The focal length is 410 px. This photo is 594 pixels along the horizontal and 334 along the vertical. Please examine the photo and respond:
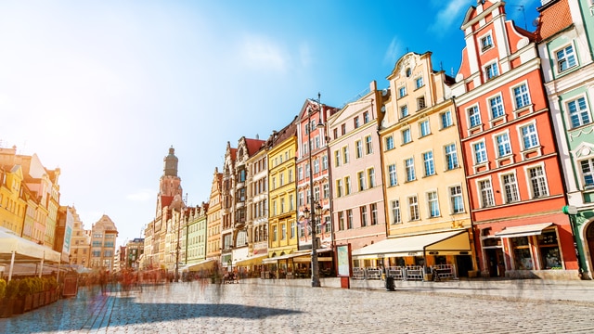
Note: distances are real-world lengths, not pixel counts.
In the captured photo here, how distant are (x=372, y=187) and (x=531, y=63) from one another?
1492 centimetres

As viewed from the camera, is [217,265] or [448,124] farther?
[217,265]

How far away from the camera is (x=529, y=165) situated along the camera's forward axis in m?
23.1

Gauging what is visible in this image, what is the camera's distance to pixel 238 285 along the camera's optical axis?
32438 millimetres

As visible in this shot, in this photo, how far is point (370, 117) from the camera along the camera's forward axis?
35.3 m

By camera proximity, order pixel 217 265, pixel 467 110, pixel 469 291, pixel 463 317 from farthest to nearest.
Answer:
pixel 217 265
pixel 467 110
pixel 469 291
pixel 463 317

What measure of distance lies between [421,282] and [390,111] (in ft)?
49.9

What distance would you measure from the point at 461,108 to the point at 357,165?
11.0 metres

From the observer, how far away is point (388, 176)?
108 ft

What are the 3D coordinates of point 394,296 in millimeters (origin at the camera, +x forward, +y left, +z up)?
(16141, -3841, -5079)

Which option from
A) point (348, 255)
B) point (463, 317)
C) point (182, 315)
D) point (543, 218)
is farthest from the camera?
point (348, 255)

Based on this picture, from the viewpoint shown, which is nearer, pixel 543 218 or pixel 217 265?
pixel 543 218

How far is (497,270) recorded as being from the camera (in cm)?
2462

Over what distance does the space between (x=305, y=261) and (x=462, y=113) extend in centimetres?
1909

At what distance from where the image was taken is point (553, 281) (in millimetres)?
20203

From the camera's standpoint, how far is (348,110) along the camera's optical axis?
38.3 meters

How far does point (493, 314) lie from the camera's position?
1013 cm

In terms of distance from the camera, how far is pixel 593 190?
20172 millimetres

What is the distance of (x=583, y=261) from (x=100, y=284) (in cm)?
3469

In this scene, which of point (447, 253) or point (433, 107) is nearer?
point (447, 253)

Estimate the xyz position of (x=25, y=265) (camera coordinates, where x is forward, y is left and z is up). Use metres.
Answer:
(20.56, 13.57, -4.94)

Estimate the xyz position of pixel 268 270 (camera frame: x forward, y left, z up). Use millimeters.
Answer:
(44781, 3081, -11263)

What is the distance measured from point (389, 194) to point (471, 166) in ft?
24.3
